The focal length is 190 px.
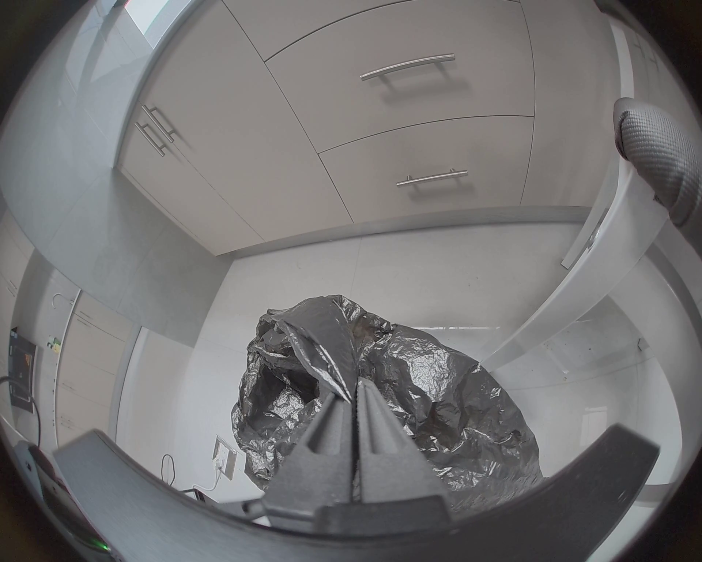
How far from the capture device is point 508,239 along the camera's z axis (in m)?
0.44

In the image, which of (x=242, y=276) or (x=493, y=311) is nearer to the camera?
(x=493, y=311)

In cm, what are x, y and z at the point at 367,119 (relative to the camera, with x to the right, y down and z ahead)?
(3.2, -30.6, 29.3)

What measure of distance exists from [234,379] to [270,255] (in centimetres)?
53.8

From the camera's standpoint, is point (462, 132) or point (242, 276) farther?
point (242, 276)

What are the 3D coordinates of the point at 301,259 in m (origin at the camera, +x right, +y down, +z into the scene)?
(-0.191, -0.087, 0.729)

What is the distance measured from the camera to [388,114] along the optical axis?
277 mm

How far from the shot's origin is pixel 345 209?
504 mm

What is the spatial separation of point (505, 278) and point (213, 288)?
119.5 cm

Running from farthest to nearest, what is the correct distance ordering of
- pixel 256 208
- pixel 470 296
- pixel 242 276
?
pixel 242 276 > pixel 256 208 > pixel 470 296

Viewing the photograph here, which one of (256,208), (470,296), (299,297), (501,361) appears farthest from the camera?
(299,297)

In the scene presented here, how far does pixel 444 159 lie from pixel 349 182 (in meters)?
0.22

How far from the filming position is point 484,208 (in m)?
0.40

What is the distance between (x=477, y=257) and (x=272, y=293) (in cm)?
69.6

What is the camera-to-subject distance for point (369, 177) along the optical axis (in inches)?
16.01

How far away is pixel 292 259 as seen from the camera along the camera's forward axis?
0.75m

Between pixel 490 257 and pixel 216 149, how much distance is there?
0.78 meters

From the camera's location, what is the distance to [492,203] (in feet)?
1.26

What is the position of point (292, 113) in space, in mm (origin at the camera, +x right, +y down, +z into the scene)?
(-115, -334, 293)

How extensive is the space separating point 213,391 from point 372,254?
30.45 inches

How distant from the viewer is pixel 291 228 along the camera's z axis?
60.5 centimetres

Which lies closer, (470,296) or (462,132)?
(462,132)

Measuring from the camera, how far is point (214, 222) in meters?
0.62
